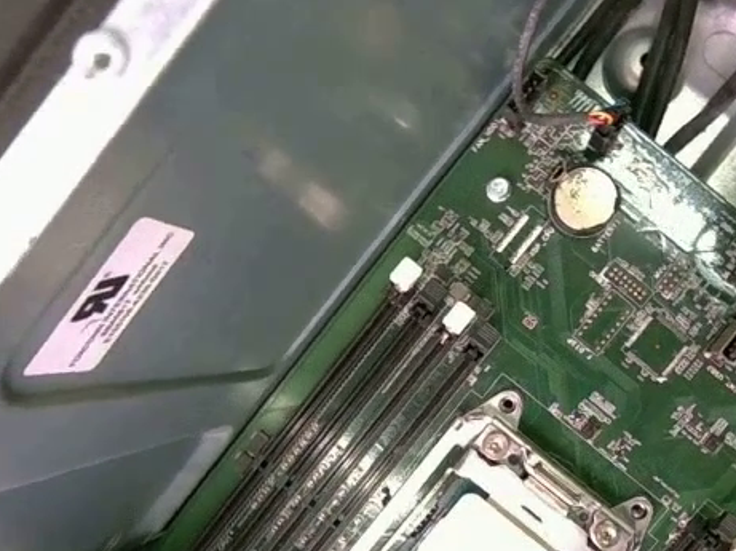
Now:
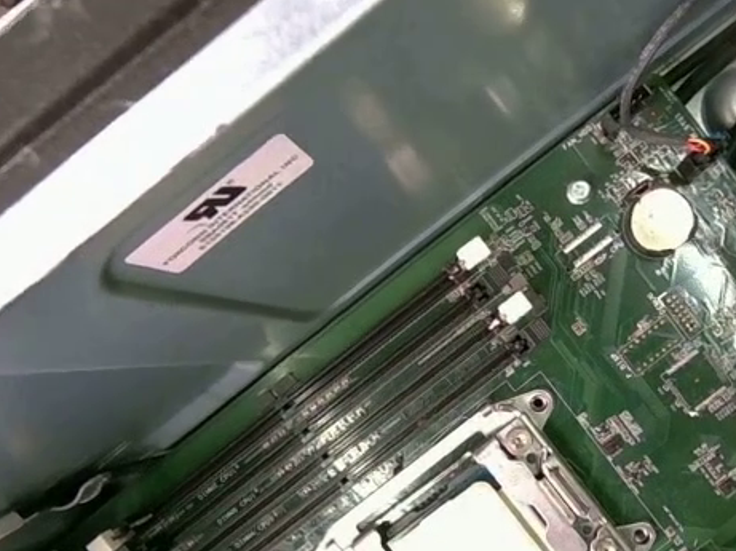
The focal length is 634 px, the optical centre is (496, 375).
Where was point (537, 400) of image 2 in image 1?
[506, 401]
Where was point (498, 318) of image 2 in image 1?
[446, 331]
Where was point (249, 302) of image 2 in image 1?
[187, 376]
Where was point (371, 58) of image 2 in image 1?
[209, 124]
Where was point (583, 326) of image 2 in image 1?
[534, 319]
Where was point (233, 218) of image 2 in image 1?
[128, 306]
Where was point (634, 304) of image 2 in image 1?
[578, 285]
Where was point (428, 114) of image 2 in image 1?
[304, 157]
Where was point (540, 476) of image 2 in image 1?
[525, 475]
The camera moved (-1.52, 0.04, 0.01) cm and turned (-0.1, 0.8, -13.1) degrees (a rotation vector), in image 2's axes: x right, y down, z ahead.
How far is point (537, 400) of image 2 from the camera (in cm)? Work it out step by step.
Match in image 1: (506, 401)
Lens distortion: small
Without the rotation = (506, 401) rotated by (0.1, -0.8, 13.1) degrees = (491, 400)
Disparity in x = 491 − 537 = -46 px
Pixels from centre = 491 − 496 = -5 px
Depth = (focal length × move right − pixels from centre × move ahead) ÷ disparity = (634 × (-1.52) − (-5) × 0.01) ÷ (-46) = (-963.68 − (-0.05)) ÷ (-46) = -963.63 ÷ (-46) = 20.9 cm
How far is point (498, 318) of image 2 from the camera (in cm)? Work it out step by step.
Match in image 1: (446, 331)
Lens distortion: small
Without the rotation = (446, 331) rotated by (0.1, -0.8, 13.1) degrees = (449, 319)
Disparity in x = 449 − 498 = -49 px
Pixels from centre = 449 − 496 = -47 px
Depth = (focal length × move right − pixels from centre × move ahead) ÷ disparity = (634 × (-1.52) − (-47) × 0.01) ÷ (-49) = (-963.68 − (-0.47)) ÷ (-49) = -963.21 ÷ (-49) = 19.7 cm
